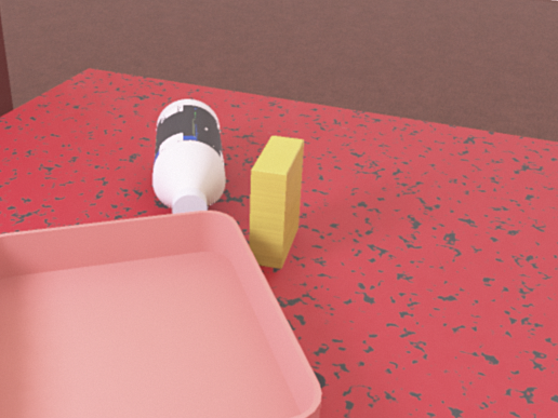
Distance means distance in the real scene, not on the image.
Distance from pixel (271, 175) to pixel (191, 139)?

Approx. 0.13 metres

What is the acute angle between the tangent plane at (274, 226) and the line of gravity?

Approx. 0 deg

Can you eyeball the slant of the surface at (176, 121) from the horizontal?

Approx. 20 deg

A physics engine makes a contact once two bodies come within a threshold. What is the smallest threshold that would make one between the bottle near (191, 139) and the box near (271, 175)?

Approx. 0.04 metres

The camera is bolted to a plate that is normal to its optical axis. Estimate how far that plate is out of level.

Approx. 60 deg

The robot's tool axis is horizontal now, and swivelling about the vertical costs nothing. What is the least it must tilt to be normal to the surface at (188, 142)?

Approx. 90 deg

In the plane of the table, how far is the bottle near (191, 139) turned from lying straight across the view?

Approx. 83 deg

